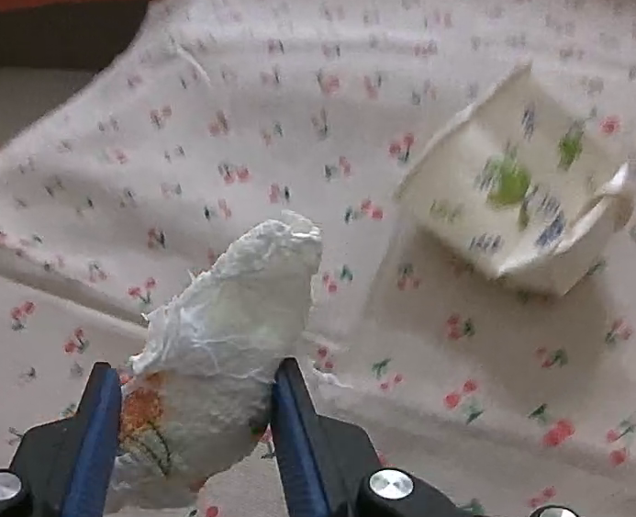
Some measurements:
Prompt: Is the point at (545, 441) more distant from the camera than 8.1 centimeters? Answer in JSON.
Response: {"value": true}

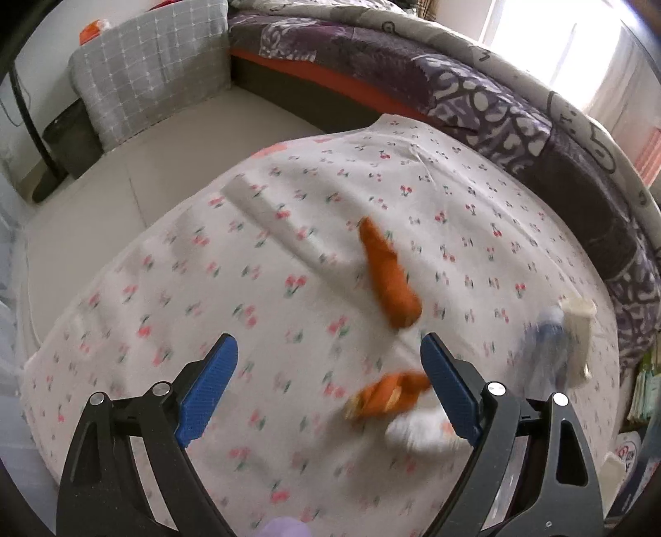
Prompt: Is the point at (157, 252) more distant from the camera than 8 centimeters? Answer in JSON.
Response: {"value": true}

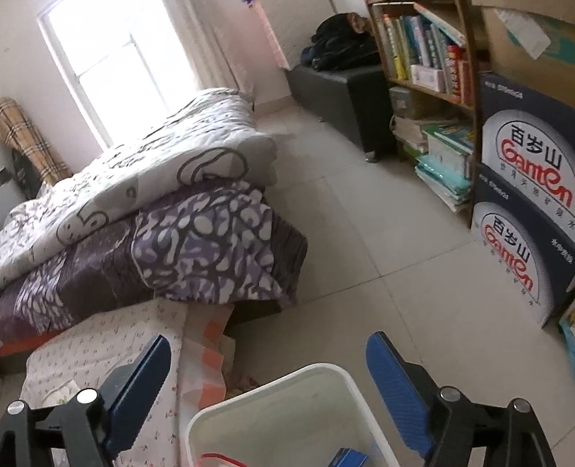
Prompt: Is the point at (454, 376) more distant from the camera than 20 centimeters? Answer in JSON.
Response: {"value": true}

